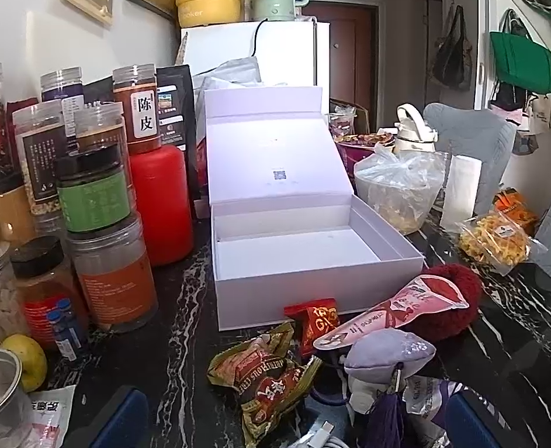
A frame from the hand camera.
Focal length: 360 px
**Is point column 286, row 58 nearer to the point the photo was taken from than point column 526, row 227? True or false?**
True

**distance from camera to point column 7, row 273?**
29.9 cm

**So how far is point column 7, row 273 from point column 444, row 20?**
293.9 cm

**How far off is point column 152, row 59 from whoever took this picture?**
103.6 cm

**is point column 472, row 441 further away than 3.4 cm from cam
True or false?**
True

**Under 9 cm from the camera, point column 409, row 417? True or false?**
False

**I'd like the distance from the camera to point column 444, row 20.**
220.5 cm

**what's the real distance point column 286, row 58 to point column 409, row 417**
120.1 cm

